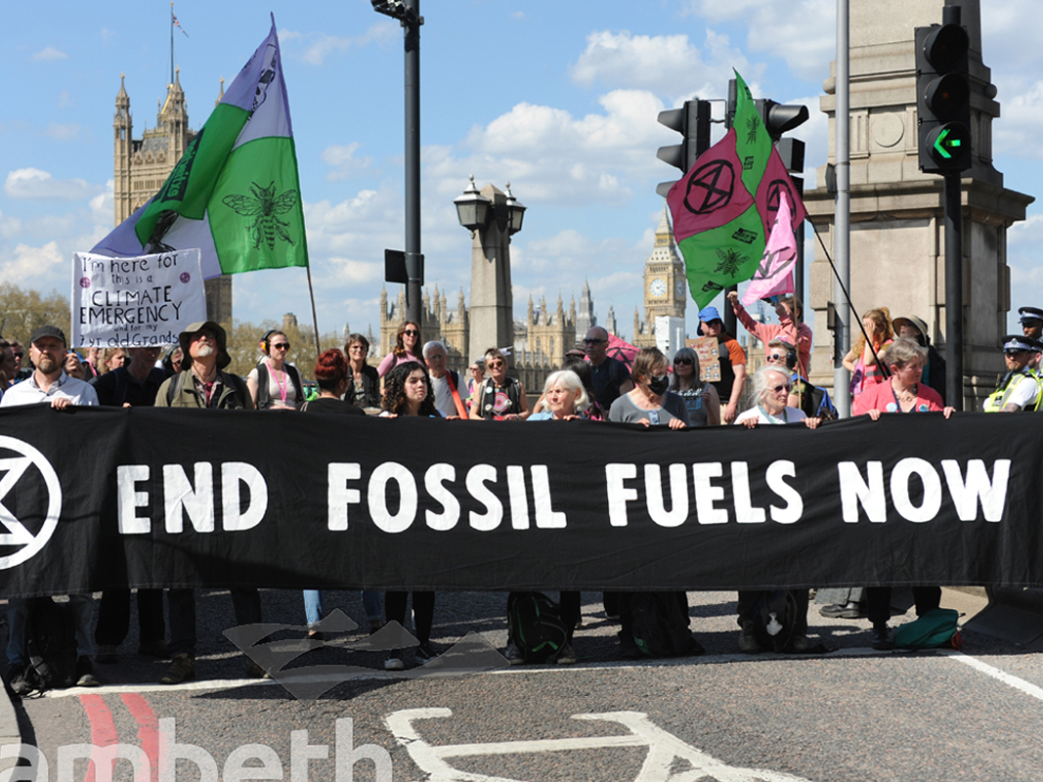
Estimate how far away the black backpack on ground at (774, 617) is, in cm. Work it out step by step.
Endpoints: (775, 590), (775, 651)
Physical size ≈ 35.8 cm
Apparent size = 651 − 590 = 61 px
Focal length ≈ 1210 px
Distance from the camera = focal length × physical size ÷ apparent size = 1210 × 35.8 ÷ 61 = 710.1 cm
